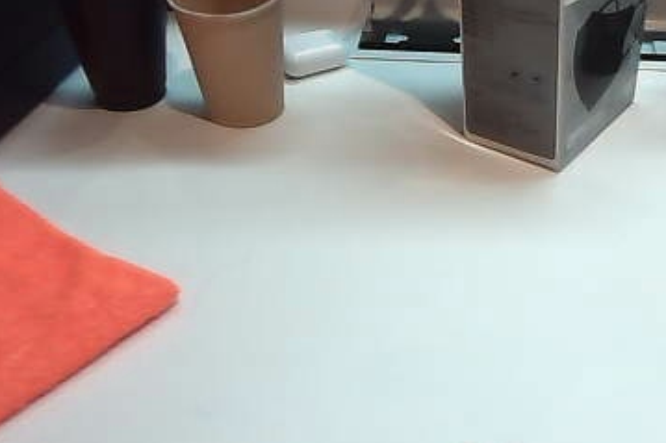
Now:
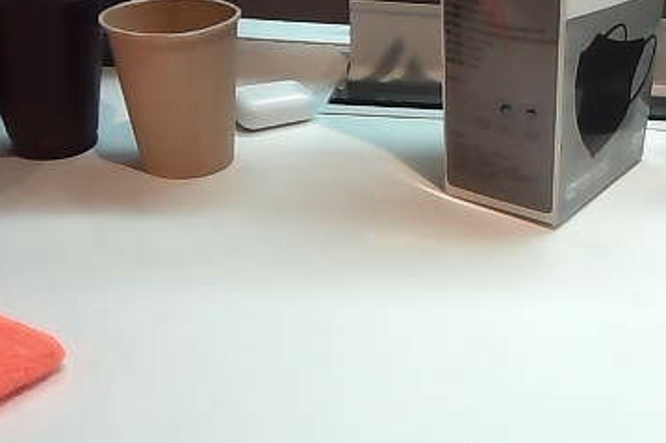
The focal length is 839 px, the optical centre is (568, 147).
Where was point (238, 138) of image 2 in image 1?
[286, 86]
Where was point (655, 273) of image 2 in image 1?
[640, 212]
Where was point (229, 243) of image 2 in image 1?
[291, 190]
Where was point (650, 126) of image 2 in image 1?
[642, 68]
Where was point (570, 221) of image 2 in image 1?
[571, 164]
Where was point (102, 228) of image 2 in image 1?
[187, 178]
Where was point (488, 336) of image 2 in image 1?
[504, 270]
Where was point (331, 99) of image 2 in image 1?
[360, 43]
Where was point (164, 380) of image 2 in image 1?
[258, 310]
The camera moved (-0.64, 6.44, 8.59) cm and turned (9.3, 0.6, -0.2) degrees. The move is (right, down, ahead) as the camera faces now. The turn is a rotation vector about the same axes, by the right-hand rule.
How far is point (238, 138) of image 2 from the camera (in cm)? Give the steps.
Match in image 1: (286, 86)
Lens distortion: small
With the camera's turn undone = (286, 86) rotated by (-9.3, -0.6, 0.2) degrees = (276, 222)
Disparity in y = 222 - 138 = 84 px
Pixels from centre = 222 - 147 = 75 px
Depth = (focal length * move down - pixels from centre * move ahead) / disparity = (839 * 6.44 - 75 * 8.59) / 84 = (5403.16 - 644.25) / 84 = 4758.91 / 84 = 56.7 cm
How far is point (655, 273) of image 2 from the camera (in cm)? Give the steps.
Match in image 1: (640, 212)
Lens distortion: small
With the camera's turn undone = (640, 212) rotated by (-9.3, -0.6, 0.2) degrees = (632, 352)
Disparity in y = 352 - 273 = 79 px
Pixels from centre = 352 - 147 = 205 px
Depth = (focal length * move down - pixels from centre * move ahead) / disparity = (839 * 6.44 - 205 * 8.59) / 79 = (5403.16 - 1760.95) / 79 = 3642.21 / 79 = 46.1 cm
